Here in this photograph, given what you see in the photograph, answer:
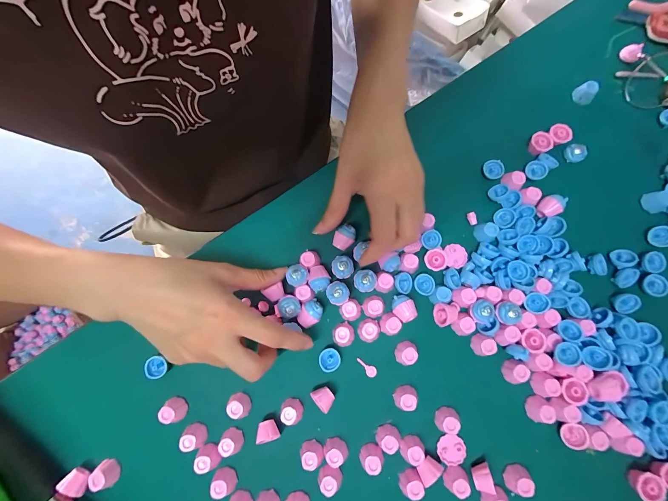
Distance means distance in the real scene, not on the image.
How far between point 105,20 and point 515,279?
0.333 metres

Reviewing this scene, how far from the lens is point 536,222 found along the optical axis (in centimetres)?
27.4

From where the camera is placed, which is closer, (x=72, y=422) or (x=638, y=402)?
(x=638, y=402)

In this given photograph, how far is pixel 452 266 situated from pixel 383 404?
0.468ft

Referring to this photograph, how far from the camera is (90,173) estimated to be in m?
1.123

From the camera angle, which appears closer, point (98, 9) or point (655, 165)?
point (98, 9)

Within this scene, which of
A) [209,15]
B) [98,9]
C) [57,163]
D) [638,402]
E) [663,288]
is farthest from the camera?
[57,163]

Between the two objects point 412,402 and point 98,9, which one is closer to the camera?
point 98,9

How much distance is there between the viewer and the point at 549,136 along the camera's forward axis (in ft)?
0.946

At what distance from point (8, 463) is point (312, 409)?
262 millimetres

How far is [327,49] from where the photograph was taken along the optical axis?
296 millimetres

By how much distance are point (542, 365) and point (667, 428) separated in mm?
100

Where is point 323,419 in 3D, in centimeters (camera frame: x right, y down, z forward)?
(-0.9, 14.9, 25.2)

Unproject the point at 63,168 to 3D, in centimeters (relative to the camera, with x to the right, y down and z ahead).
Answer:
(-101.4, -30.7, 107.4)

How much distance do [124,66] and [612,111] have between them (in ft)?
1.473

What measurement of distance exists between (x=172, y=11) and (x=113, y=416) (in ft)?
1.094

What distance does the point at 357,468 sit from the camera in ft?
0.804

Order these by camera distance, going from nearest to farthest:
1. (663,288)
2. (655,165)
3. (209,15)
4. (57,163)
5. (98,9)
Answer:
(98,9) < (209,15) < (663,288) < (655,165) < (57,163)

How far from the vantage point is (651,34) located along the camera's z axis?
0.315m

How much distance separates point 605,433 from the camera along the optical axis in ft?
0.775

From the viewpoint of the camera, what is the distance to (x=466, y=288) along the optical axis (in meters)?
0.261

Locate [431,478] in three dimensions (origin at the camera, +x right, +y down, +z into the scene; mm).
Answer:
(76, 180, 226)

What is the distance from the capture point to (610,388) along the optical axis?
0.758 ft
